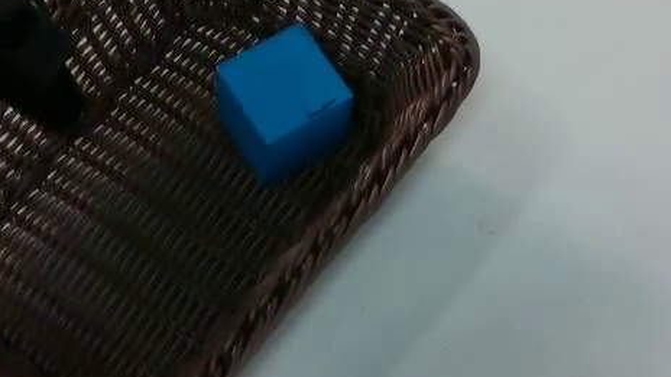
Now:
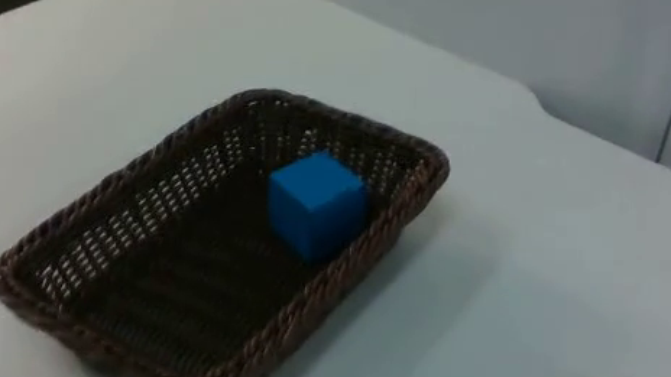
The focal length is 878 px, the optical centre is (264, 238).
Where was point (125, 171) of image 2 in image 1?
hidden
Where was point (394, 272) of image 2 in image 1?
[390, 198]
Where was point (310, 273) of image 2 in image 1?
[275, 205]
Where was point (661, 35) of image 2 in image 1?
out of view
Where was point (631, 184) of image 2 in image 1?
out of view
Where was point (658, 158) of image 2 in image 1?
out of view
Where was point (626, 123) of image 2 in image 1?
out of view
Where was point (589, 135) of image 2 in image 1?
out of view
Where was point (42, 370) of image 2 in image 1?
out of view
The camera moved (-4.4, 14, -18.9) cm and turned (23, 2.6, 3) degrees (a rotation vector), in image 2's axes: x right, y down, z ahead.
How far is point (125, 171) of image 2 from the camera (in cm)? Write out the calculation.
Match in image 1: hidden, so can't triangulate
Depth ~ 62.4 cm
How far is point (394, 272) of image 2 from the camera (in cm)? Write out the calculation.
Match in image 1: (390, 198)
Lens distortion: small
Without the rotation = (390, 198) rotated by (-23, -2.6, -3) degrees = (363, 557)
Disparity in y = 557 - 272 = 285 px
Pixels from centre = 557 - 238 = 319 px
Depth = (focal length * move down - pixels from centre * move ahead) / disparity = (878 * 14 - 319 * (-18.9)) / 285 = (12292 - (-6029.1)) / 285 = 18321.1 / 285 = 64.3 cm
